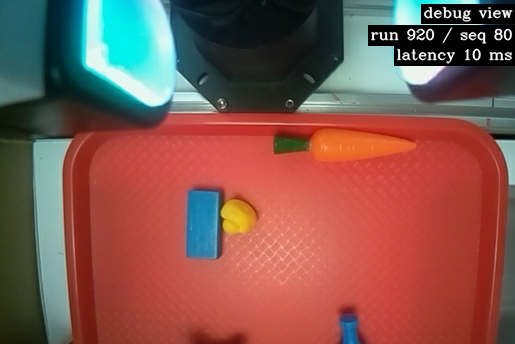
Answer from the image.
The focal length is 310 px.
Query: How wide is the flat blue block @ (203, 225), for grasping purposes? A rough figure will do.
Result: I'd put it at 32 mm.
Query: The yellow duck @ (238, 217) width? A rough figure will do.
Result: It's about 31 mm across.
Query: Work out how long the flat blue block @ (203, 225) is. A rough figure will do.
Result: Looks like 60 mm.
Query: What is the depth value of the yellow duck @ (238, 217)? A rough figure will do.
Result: Somewhere near 262 mm.
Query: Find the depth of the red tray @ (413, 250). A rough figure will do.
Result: The depth is 282 mm.
